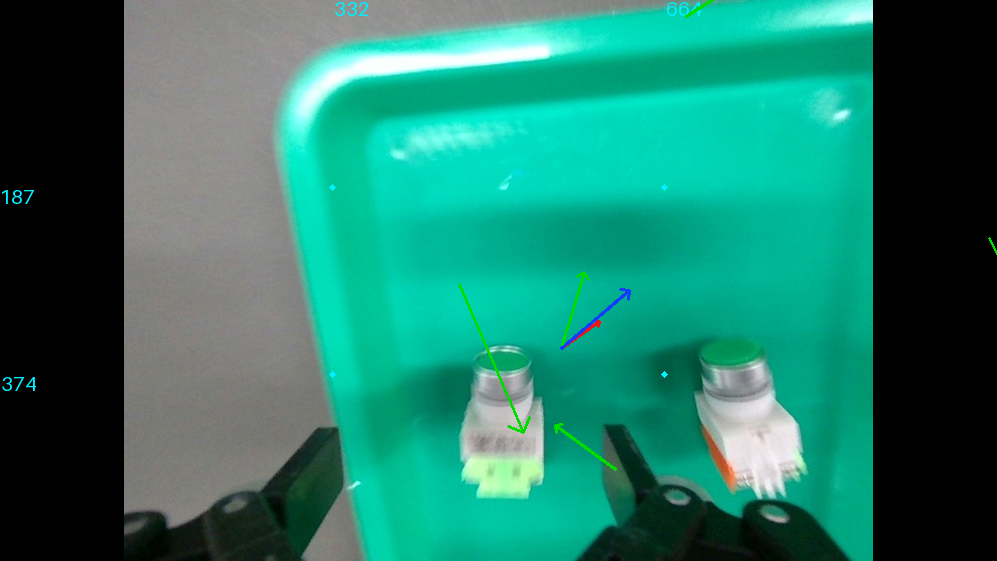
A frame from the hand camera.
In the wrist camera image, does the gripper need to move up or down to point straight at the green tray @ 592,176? up
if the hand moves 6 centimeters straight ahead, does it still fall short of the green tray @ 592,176 no
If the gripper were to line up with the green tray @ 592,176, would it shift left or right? right
